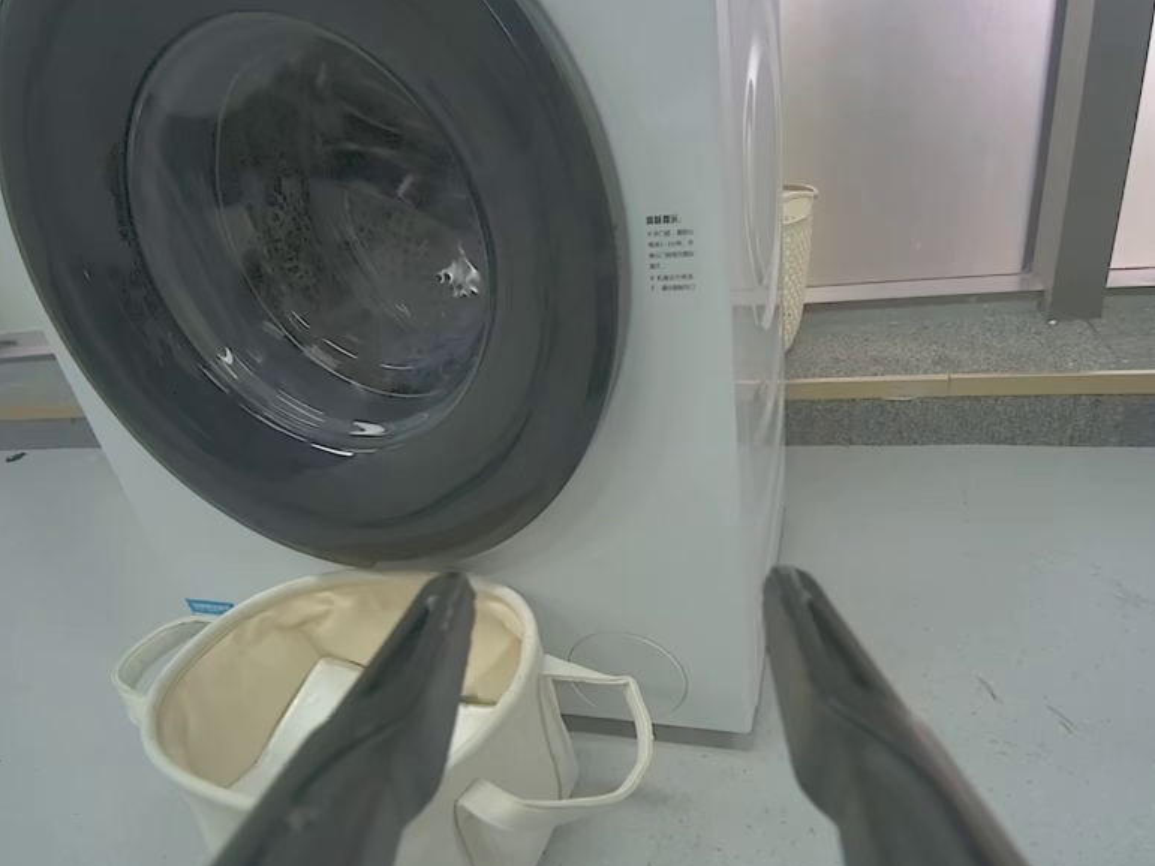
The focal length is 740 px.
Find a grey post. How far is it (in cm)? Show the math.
Position in the image: (1077, 132)
Endpoints: (1047, 128), (1132, 139)
Span in pixels = sqrt((1132 - 1047)**2 + (139 - 128)**2) = 86 px
Physical span ~ 11.9 cm
Depth = focal length * physical span / span in pixels = 740 * 11.9 / 86 = 102.4 cm
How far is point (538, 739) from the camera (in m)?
0.55
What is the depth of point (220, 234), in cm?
61.0
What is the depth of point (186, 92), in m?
0.51
